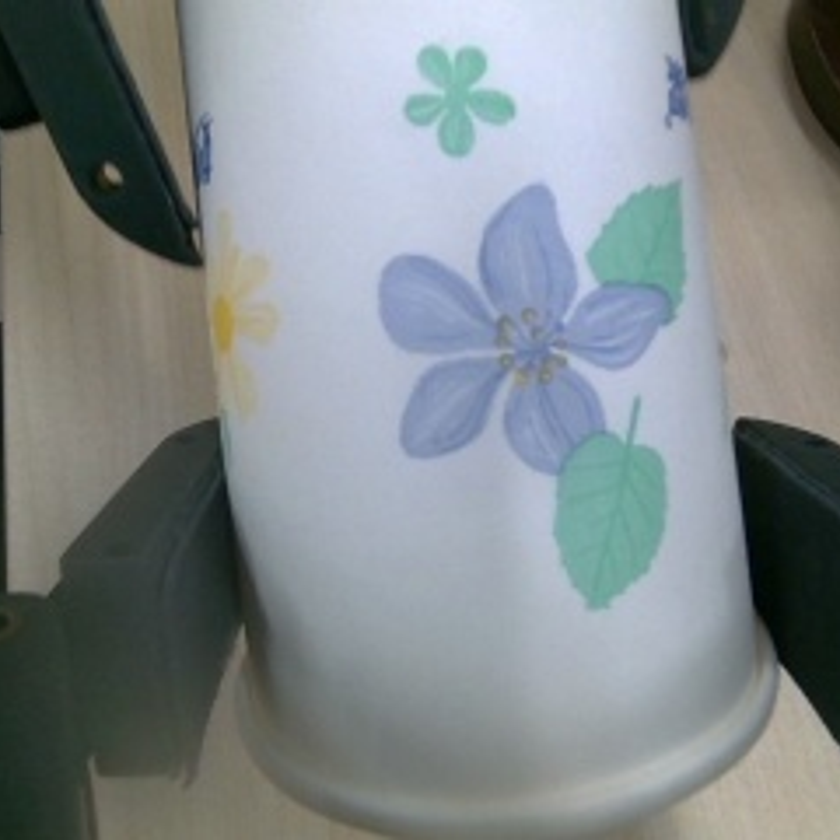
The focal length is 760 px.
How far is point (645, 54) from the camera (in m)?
0.063
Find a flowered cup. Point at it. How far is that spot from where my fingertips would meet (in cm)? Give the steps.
Where the fingertips would meet: at (482, 463), depth ≈ 11.2 cm
Flowered cup: at (509, 673), depth ≈ 6.2 cm
Ahead = object depth - fingertip depth = 6.2 - 11.2 = -5.0 cm
Right of the fingertips ≈ -0.2 cm
Down from the fingertips ≈ 1.4 cm
Straight-line distance = sqrt(ahead^2 + right^2 + down^2) = sqrt((-5.0)^2 + (-0.2)^2 + 1.4^2) = 5.2 cm
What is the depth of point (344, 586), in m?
0.064
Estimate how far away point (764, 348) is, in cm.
15.9
